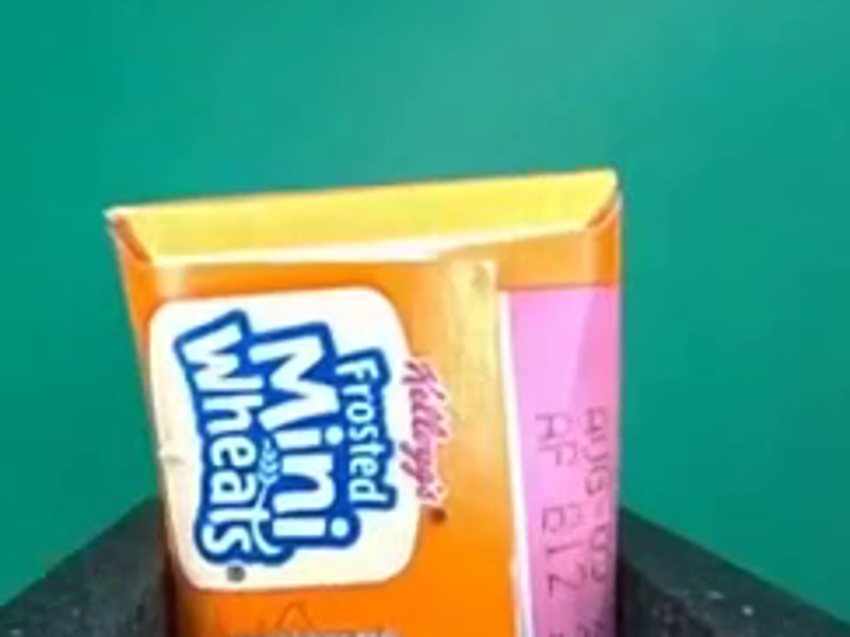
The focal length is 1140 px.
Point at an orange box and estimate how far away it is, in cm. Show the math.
Position in the image: (376, 323)
Edges: (181, 598), (610, 569)
Span in the image = sqrt((610 - 181)^2 + (598 - 569)^2) = 430 px
Physical span ≈ 3.3 cm
Distance = focal length * physical span / span in the image = 1140 * 3.3 / 430 = 8.7 cm
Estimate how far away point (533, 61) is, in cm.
31.9
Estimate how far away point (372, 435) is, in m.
0.084
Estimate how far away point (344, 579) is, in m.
0.085
